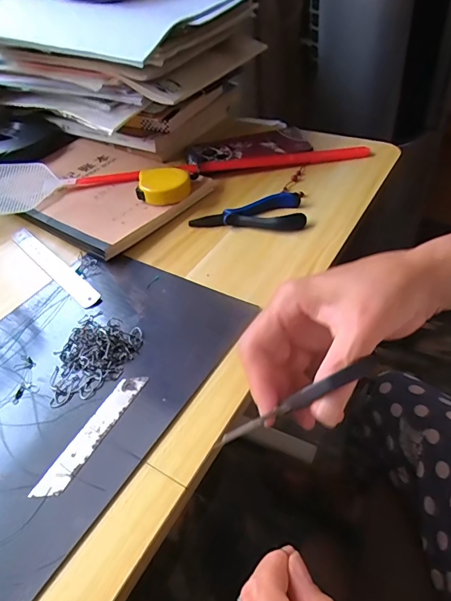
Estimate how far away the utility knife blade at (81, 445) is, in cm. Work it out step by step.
Opposite edges: (138, 377), (41, 498)
Physical span ≈ 10.7 cm
Span in pixels = √((138 − 41)² + (498 − 377)²) = 155 px
Focal length ≈ 410 px
Distance from the camera = focal length × physical span / span in pixels = 410 × 10.7 / 155 = 28.3 cm
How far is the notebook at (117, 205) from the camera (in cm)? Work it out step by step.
Opposite edges: (46, 158), (193, 205)
Physical span ≈ 19.1 cm
Span in pixels = √((193 − 46)² + (205 − 158)²) = 154 px
Distance from the camera = focal length × physical span / span in pixels = 410 × 19.1 / 154 = 50.9 cm
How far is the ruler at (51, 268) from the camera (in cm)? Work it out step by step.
Opposite edges: (17, 231), (95, 305)
Physical span ≈ 11.0 cm
Span in pixels = √((95 − 17)² + (305 − 231)²) = 108 px
Distance from the camera = focal length × physical span / span in pixels = 410 × 11.0 / 108 = 41.8 cm
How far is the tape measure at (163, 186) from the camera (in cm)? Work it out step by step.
Opposite edges: (136, 187), (191, 187)
Physical span ≈ 6.3 cm
Span in pixels = 191 − 136 = 55 px
Distance from the camera = focal length × physical span / span in pixels = 410 × 6.3 / 55 = 47.0 cm
